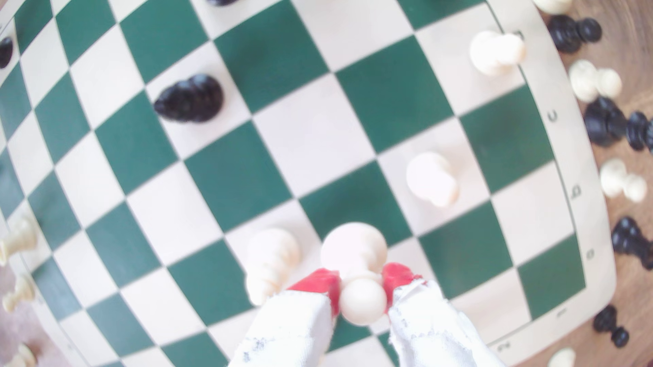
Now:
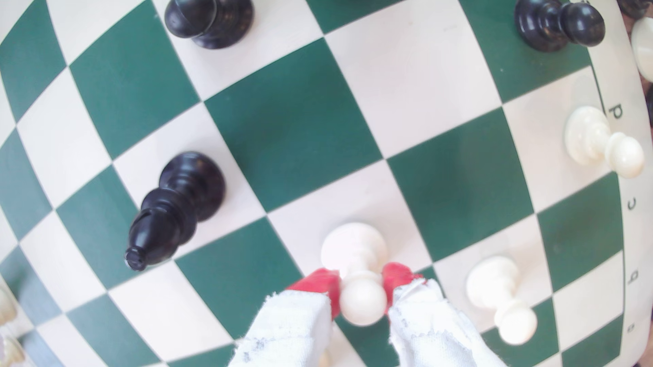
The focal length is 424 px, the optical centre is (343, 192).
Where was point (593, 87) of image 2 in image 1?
[493, 19]
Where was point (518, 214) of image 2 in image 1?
[440, 115]
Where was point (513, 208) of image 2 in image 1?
[436, 109]
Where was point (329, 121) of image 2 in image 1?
[292, 48]
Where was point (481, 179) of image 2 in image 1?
[405, 87]
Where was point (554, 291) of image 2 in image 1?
[491, 193]
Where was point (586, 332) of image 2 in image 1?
[538, 247]
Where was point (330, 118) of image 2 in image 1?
[293, 46]
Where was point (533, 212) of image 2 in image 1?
[453, 115]
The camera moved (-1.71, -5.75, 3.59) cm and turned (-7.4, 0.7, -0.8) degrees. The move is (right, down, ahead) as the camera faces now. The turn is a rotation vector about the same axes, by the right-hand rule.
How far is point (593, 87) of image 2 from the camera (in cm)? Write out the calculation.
In image 1: (493, 19)
Lens distortion: too large to triangulate
Estimated depth ≈ 10.6 cm
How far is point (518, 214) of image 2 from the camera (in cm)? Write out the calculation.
In image 1: (440, 115)
Lens distortion: too large to triangulate
Estimated depth ≈ 12.1 cm
